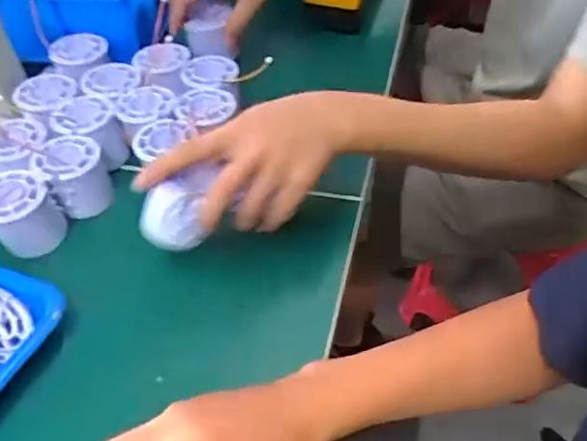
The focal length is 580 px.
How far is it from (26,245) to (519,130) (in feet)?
1.472

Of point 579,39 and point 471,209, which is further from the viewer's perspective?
point 471,209

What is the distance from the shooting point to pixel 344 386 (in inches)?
14.59

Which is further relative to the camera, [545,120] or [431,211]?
[431,211]

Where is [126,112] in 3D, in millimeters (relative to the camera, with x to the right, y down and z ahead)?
(-153, -99, 573)

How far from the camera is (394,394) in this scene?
37.8cm

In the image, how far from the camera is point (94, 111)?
1.871 feet

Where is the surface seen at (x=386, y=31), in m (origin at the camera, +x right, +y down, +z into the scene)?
(0.157, -0.315, 0.977)

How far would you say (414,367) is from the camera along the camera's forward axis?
15.10 inches

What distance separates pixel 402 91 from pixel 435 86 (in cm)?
17.2

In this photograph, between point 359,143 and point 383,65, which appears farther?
point 383,65

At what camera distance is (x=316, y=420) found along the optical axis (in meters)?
0.355

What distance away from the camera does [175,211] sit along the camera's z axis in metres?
0.459

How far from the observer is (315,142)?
1.534 feet

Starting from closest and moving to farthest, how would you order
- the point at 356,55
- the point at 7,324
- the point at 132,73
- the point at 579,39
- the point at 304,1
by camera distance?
the point at 7,324, the point at 579,39, the point at 132,73, the point at 304,1, the point at 356,55

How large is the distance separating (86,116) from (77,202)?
81 mm

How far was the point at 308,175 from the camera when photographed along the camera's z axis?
0.472 m

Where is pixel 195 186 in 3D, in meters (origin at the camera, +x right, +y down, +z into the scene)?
(-0.073, -0.026, 0.459)

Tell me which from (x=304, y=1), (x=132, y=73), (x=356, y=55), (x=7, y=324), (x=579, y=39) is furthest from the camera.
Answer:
(x=356, y=55)

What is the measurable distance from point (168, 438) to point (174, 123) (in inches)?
12.59

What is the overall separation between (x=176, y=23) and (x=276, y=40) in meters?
0.151

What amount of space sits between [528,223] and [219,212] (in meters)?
0.519

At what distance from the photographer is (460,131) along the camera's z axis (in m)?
0.530
